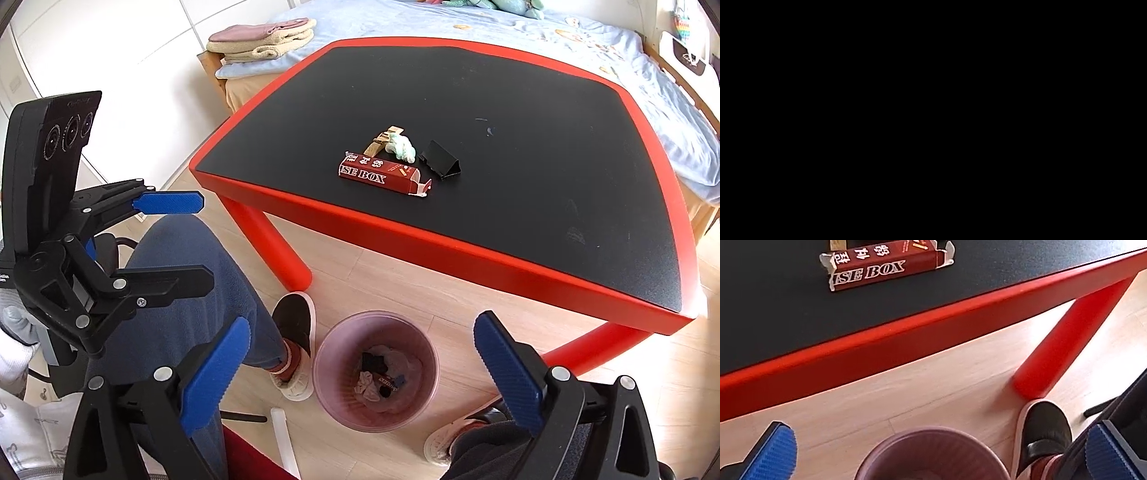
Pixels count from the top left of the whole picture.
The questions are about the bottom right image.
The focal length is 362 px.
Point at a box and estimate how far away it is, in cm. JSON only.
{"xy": [886, 266], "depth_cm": 23.9}
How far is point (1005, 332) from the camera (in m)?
0.846
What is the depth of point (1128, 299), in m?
1.033
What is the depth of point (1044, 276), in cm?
28.2
